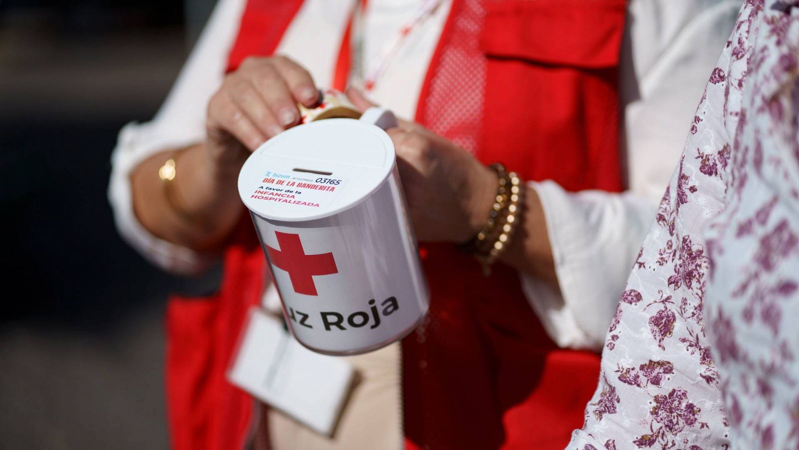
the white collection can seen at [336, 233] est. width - 83 mm
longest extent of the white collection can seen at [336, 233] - 133 mm
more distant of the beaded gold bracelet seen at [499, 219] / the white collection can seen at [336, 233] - The beaded gold bracelet
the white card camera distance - 832 mm
